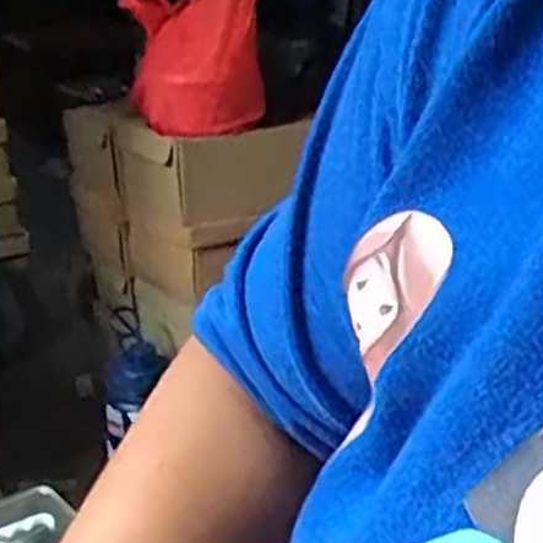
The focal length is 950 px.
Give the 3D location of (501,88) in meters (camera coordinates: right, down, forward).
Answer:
(0.051, -0.040, 0.211)

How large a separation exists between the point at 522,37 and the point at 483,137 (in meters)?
0.023

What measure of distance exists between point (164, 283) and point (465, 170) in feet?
3.383

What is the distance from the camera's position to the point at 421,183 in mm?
229

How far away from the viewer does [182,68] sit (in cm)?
111.0

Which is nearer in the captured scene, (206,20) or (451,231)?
(451,231)

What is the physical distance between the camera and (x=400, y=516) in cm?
18.4

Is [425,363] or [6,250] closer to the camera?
[425,363]

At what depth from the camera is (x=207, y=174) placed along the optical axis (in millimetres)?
1118

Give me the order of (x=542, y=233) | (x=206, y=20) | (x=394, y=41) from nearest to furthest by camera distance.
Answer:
(x=542, y=233) → (x=394, y=41) → (x=206, y=20)

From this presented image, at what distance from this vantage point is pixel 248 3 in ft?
3.586

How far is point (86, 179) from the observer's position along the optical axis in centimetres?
128.7

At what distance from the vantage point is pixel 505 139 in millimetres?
212

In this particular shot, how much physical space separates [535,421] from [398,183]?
0.080 meters

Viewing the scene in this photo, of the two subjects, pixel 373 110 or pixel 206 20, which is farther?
pixel 206 20

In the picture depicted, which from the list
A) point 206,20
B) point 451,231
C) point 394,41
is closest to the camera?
point 451,231

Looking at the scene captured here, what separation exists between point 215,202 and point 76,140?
0.250 meters

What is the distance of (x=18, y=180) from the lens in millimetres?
2054

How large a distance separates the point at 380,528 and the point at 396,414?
2.8 centimetres

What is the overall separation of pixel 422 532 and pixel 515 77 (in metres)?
0.100

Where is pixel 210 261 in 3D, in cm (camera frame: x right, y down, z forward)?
(-7.3, -1.1, 113.4)

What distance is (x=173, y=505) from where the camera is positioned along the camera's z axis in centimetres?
32.6

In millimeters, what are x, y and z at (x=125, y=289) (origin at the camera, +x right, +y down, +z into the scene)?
(-204, 26, 1334)
